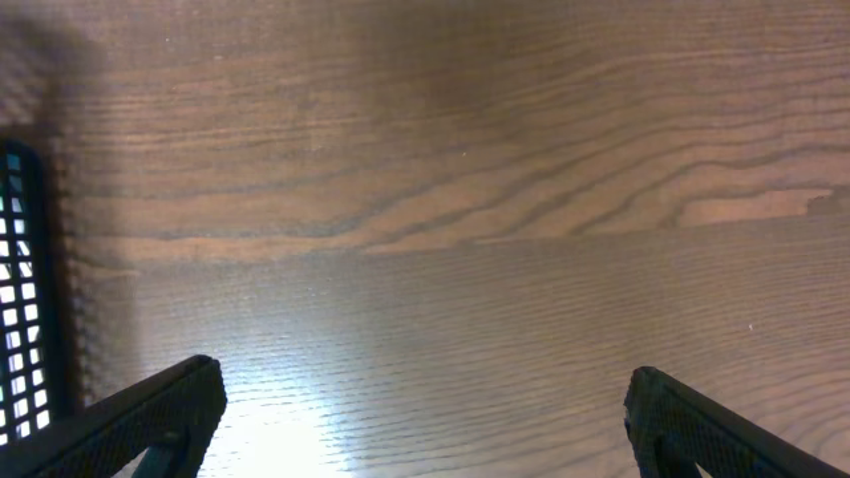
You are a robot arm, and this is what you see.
Horizontally, the black basket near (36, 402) is offset from the gripper to the left.
In the gripper's forward direction, the gap from the tips to the black basket measures 109 mm.
Seen from the wrist camera, the black basket sits off the gripper axis vertically, at 117 mm down.
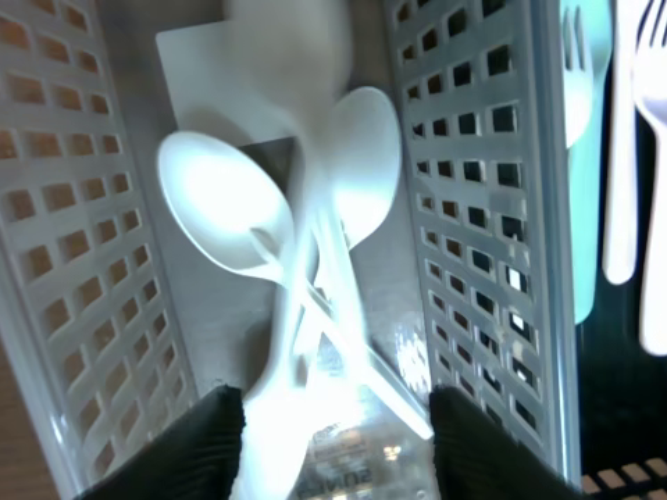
Horizontally, the fork near (666, 46) is offset from the gripper to the right.
In the gripper's forward direction, the gap from the tips to the fork near (666, 46) measures 123 mm.
Seen from the wrist camera, the fork near (666, 46) sits off the gripper axis vertically, at 67 mm up.
